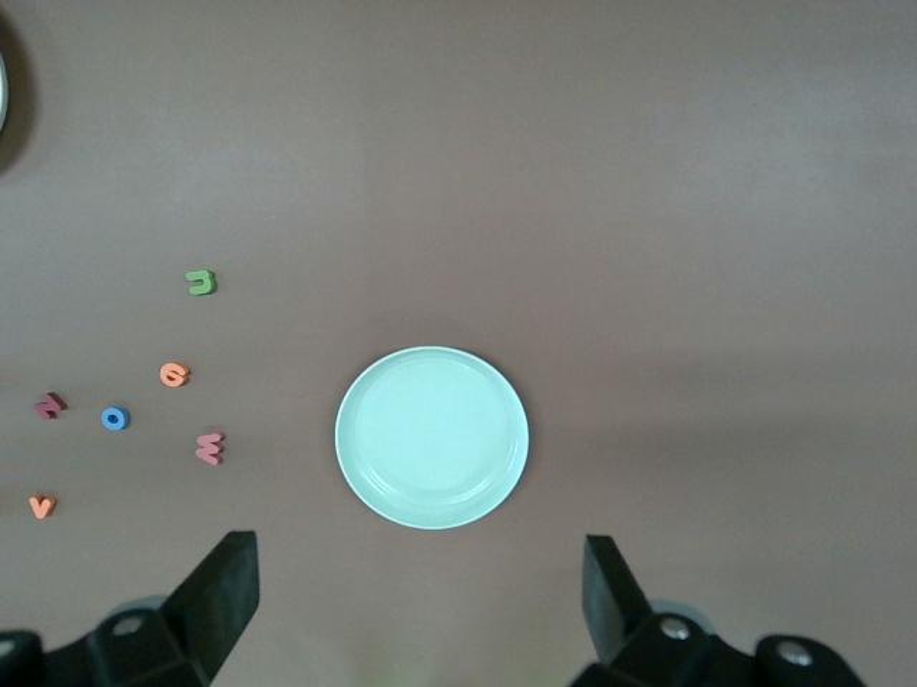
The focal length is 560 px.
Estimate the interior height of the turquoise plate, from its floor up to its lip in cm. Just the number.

2

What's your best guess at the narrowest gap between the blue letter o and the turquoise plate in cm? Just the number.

23

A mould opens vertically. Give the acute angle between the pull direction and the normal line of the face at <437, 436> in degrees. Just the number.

0

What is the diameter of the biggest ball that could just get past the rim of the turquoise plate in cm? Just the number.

19

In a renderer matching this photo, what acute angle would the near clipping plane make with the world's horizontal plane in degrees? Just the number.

10

